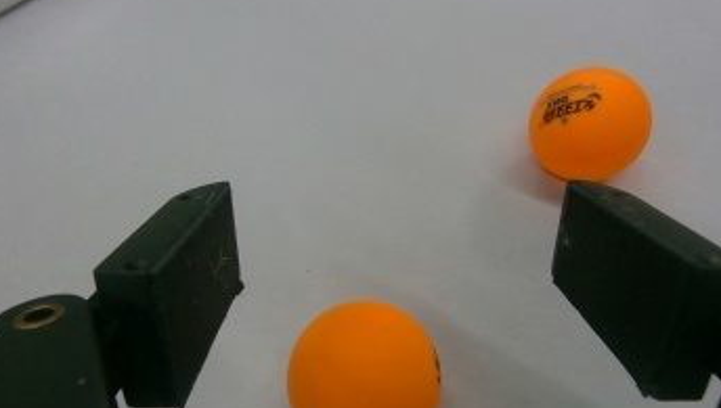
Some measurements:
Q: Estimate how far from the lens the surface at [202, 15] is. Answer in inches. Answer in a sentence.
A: The depth of the surface at [202, 15] is 11.4in.
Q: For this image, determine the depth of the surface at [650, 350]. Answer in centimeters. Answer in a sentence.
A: Looking through the camera, the surface at [650, 350] is about 7.5cm away.
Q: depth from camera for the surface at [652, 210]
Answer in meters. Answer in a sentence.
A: The surface at [652, 210] has a depth from the camera of 0.085m.
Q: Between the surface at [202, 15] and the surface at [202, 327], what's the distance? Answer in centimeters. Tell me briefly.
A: Straight-line distance, the surface at [202, 15] to the surface at [202, 327]: 26.3cm.
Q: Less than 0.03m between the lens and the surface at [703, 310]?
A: Nope
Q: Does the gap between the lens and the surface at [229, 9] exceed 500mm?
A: Nope
